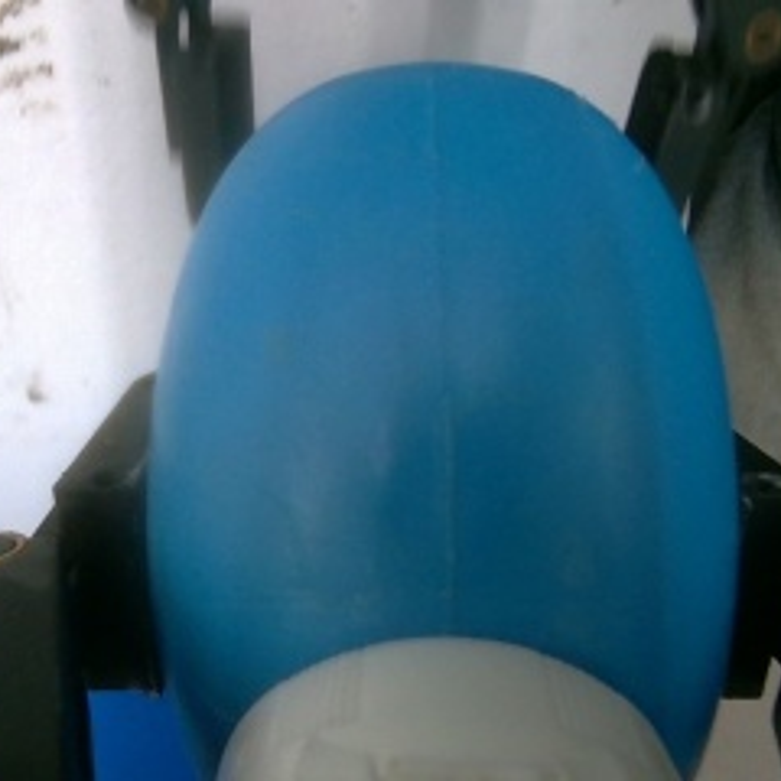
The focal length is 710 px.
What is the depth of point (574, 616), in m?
0.065
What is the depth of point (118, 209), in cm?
26.8
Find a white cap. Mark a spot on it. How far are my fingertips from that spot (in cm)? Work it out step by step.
Where the fingertips would meet: pixel (389, 438), depth ≈ 11.4 cm
White cap: pixel (447, 707), depth ≈ 5.6 cm
Forward = object depth - fingertip depth = 5.6 - 11.4 = -5.8 cm
Right of the fingertips ≈ 0.0 cm
Down from the fingertips ≈ 1.8 cm
Distance = √(forward² + right² + down²) = √((-5.8)² + 0.0² + 1.8²) = 6.1 cm
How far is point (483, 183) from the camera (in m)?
0.072
